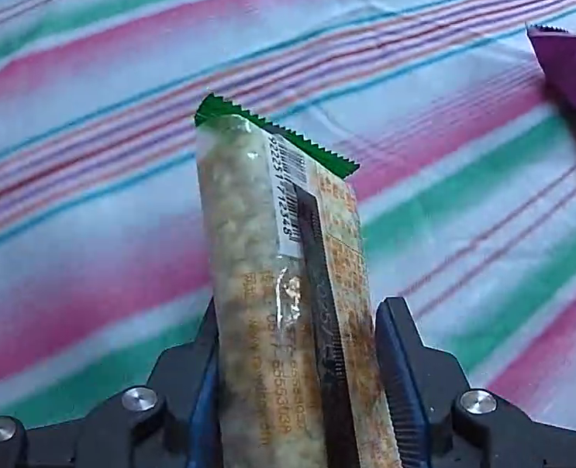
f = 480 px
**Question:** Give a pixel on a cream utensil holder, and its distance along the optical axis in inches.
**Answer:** not visible

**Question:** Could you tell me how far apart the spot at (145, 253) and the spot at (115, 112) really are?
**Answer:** 2.1 in

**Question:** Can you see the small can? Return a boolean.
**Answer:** false

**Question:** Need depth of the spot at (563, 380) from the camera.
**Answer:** 5.2 in

